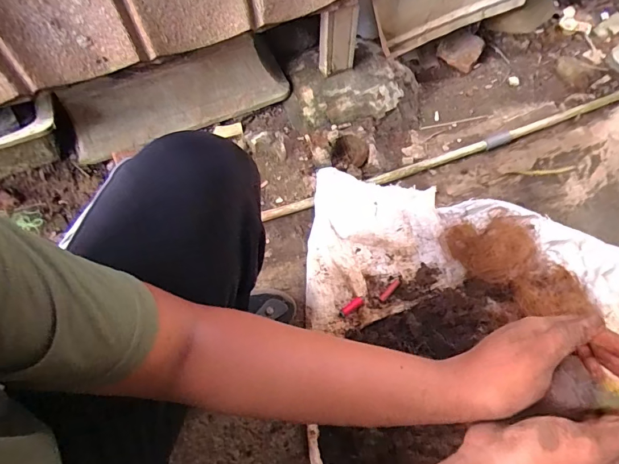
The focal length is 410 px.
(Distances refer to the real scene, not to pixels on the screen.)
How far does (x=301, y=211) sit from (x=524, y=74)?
0.735m

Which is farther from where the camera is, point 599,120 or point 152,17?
point 599,120

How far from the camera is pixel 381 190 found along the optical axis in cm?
89.6

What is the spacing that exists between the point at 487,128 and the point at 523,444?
2.877 ft

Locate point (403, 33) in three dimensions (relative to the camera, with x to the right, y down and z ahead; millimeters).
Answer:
(223, -469, 961)

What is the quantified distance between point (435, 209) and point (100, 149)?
77.3 centimetres

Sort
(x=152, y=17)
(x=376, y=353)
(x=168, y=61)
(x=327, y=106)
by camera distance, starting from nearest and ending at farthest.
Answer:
(x=376, y=353), (x=152, y=17), (x=168, y=61), (x=327, y=106)

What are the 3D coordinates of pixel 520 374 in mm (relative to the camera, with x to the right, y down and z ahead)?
(161, 109, 310)

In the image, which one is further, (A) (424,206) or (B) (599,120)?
(B) (599,120)

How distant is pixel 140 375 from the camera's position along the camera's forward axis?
338 millimetres

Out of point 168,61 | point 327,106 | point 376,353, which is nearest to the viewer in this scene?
point 376,353

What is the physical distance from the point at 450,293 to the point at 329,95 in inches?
20.12

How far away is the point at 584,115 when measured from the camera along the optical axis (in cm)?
102.3

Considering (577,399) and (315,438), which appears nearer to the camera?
(577,399)

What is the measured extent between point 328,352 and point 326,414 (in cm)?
5.3

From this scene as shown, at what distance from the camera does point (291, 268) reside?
85.1 cm

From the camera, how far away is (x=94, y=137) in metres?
0.920

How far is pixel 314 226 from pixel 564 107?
28.43 inches

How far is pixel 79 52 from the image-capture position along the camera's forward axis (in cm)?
64.9

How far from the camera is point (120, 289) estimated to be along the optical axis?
32.5cm

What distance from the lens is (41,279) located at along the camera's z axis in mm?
272

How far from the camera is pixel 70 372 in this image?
29.3cm

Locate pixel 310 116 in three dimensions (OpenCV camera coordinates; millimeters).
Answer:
(3, -270, 953)
